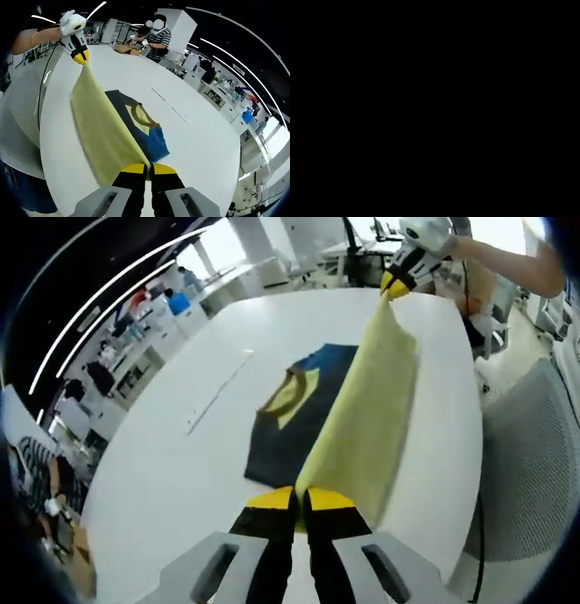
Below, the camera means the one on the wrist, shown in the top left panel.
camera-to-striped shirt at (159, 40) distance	123.0 cm.
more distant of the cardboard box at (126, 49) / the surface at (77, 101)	The cardboard box at (126, 49).
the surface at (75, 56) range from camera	21.1 cm.
